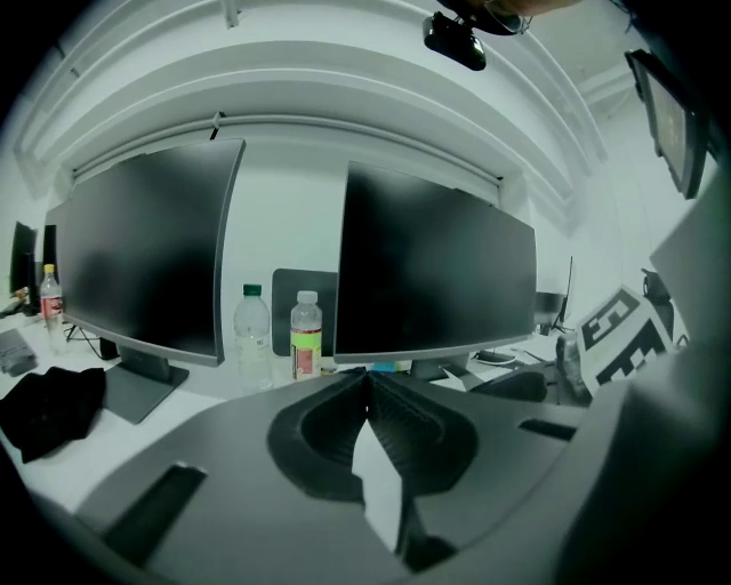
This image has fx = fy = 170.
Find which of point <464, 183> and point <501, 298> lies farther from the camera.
point <464, 183>

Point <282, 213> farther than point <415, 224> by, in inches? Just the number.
14.4

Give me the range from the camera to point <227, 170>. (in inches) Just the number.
6.3

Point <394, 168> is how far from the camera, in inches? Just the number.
29.1

